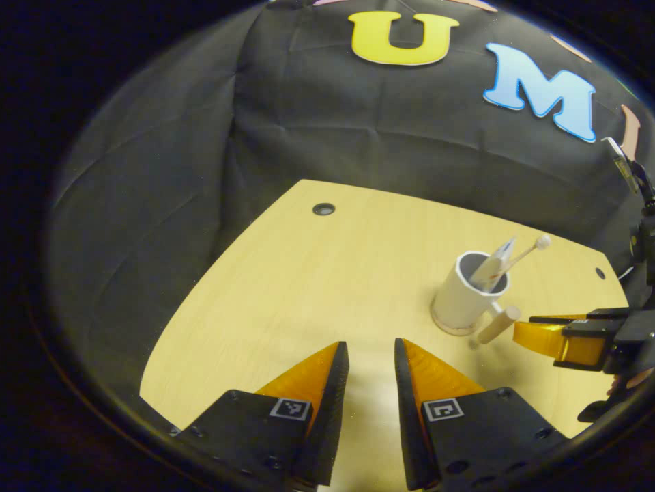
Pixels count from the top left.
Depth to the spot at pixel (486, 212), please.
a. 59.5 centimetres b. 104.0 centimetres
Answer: a
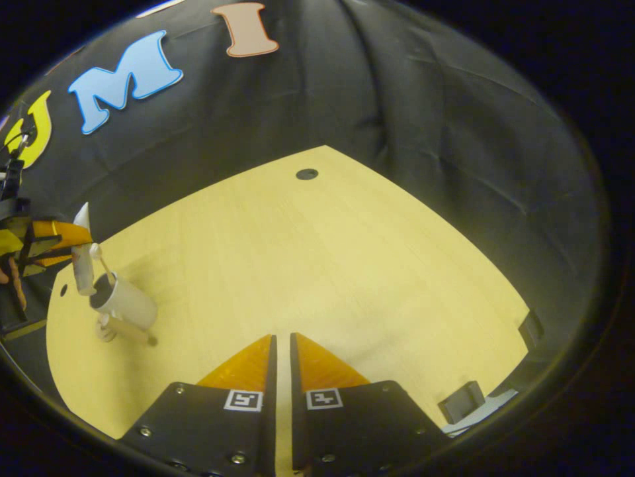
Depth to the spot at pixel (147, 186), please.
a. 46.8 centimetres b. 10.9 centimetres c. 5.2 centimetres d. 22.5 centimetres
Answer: a
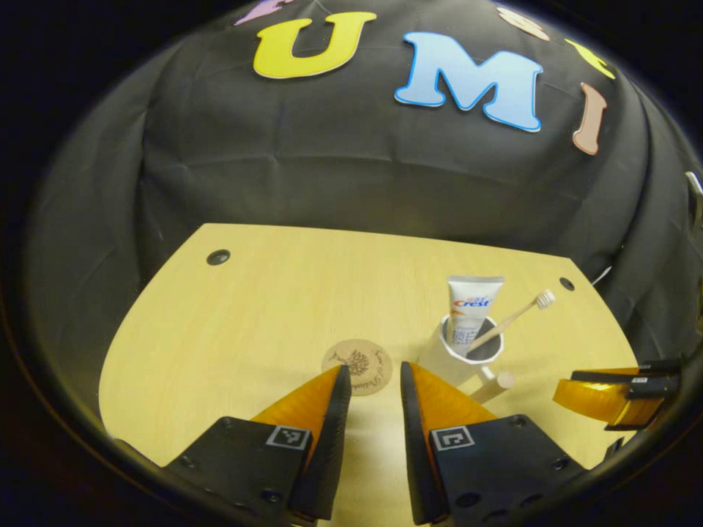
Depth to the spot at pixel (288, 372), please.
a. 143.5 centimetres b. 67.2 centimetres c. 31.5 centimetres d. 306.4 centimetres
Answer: c
